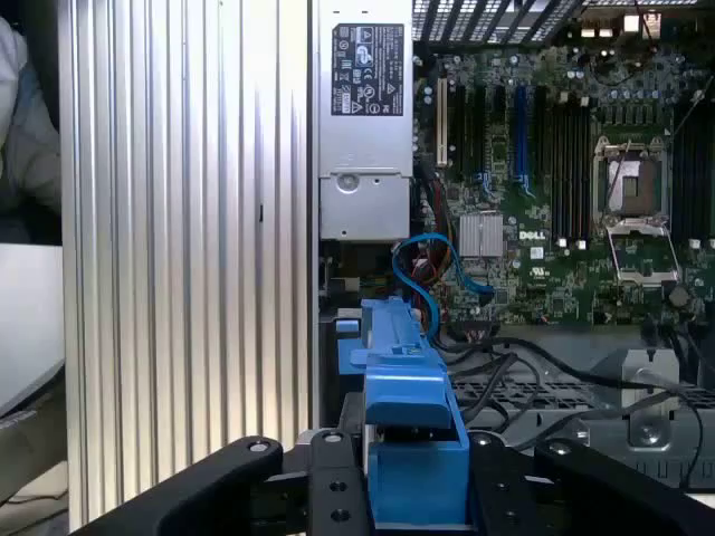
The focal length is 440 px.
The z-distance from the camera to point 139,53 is forty-six centimetres.
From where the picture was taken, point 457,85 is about forty-four centimetres away.
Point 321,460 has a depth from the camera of ten centimetres.
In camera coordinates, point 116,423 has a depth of forty-seven centimetres.
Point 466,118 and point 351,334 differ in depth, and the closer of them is point 351,334.
